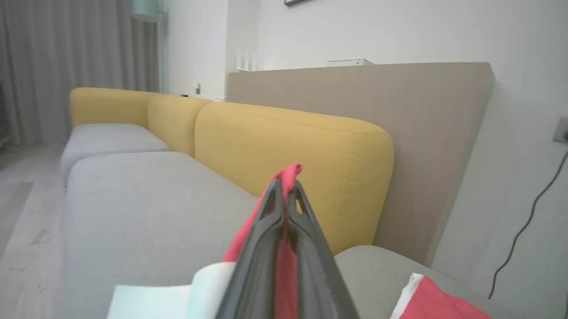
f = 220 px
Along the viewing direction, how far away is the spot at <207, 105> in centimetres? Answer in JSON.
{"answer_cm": 135}
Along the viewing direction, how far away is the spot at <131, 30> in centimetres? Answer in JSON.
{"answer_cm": 254}
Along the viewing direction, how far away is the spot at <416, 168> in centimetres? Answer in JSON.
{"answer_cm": 75}
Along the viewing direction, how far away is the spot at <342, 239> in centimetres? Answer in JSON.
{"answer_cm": 68}
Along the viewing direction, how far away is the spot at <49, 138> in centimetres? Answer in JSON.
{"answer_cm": 227}
